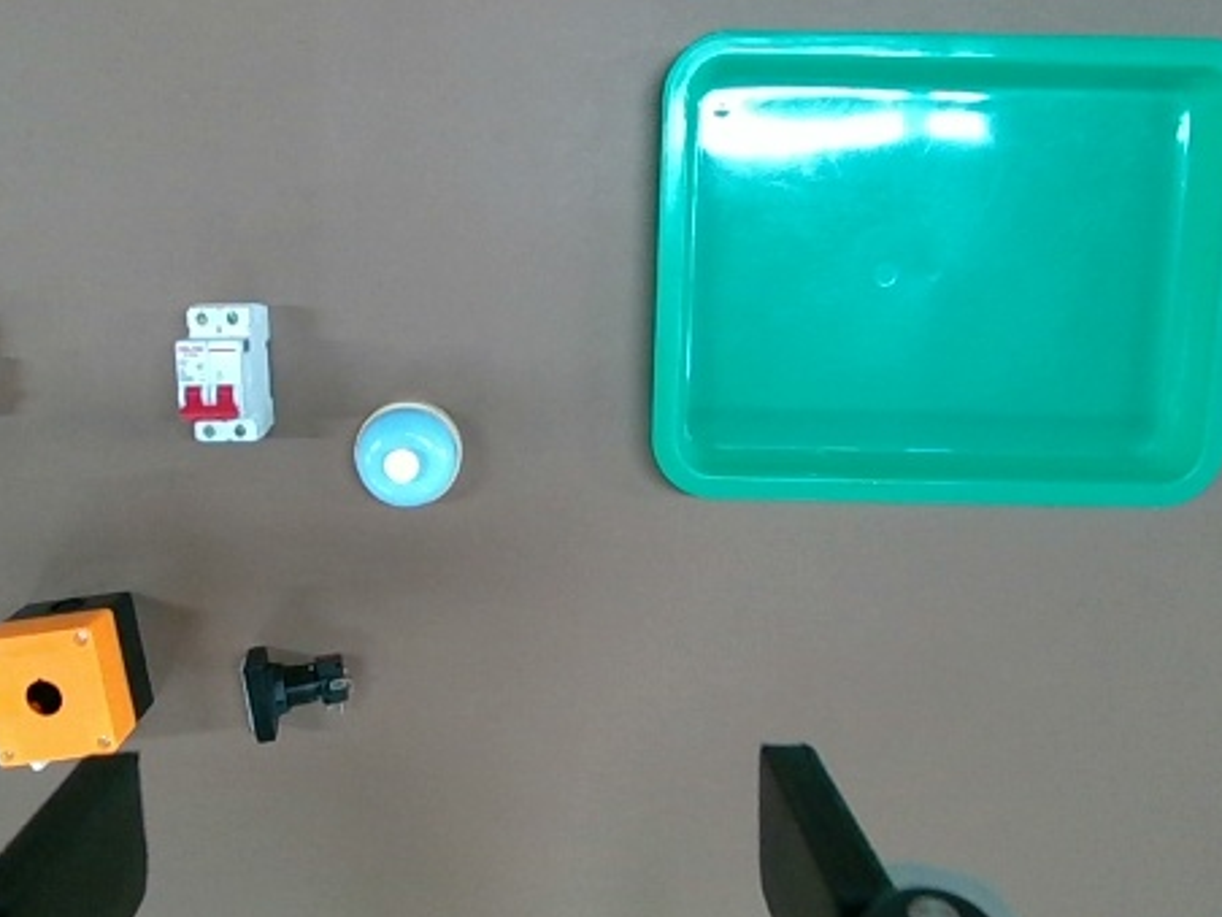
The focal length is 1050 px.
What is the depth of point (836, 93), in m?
0.602
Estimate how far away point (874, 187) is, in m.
0.609
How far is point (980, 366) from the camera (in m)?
0.623
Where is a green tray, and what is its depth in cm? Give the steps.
Position in the image: (955, 252)
Endpoints: (955, 502), (963, 37)
Apparent span = sqrt((963 - 955)^2 + (502 - 37)^2) = 465 px
True span: about 26.3 cm
Depth = focal length * true span / apparent span = 1050 * 26.3 / 465 = 59.4 cm
